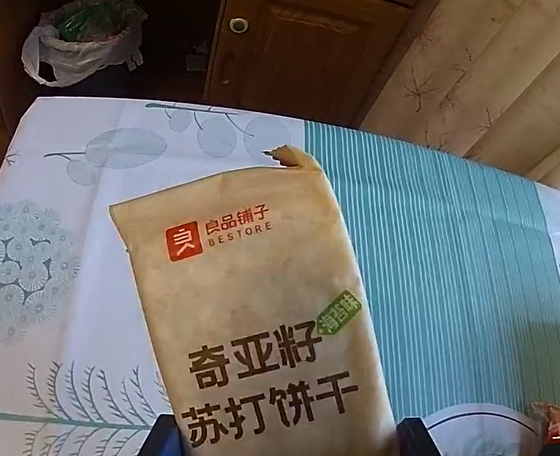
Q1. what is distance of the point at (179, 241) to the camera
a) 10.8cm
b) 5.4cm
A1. a

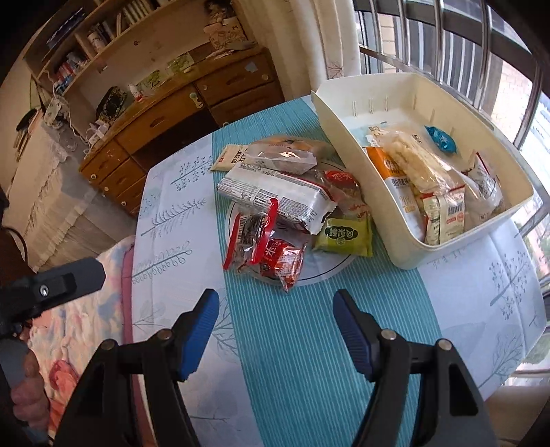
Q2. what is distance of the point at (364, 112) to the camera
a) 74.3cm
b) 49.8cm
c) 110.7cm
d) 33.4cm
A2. d

